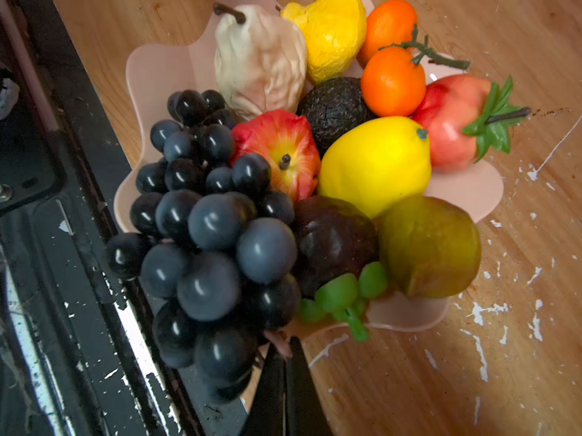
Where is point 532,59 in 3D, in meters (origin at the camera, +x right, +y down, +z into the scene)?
(0.301, -0.185, 0.308)

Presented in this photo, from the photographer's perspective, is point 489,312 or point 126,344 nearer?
point 126,344

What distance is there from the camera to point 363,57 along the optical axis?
19.7cm

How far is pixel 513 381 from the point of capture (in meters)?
0.209

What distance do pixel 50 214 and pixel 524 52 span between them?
535 mm

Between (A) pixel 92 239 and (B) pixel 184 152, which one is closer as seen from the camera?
(B) pixel 184 152

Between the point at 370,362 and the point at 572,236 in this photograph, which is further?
the point at 572,236

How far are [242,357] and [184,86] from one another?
0.174 metres

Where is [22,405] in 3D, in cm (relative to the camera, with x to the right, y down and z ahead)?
(-17.5, 11.4, 15.8)

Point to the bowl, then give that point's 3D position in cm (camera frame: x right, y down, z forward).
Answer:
(156, 68), at (-9.0, -9.4, 15.9)

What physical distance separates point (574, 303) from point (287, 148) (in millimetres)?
299

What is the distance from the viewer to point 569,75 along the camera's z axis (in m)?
0.310

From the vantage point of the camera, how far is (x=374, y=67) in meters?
0.158

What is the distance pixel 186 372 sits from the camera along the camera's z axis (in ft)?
0.596

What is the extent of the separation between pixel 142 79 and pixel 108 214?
0.365ft

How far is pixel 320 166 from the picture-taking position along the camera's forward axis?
16.5 centimetres

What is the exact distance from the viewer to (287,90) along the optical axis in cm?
16.1

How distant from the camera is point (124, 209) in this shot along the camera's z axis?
12.9 centimetres
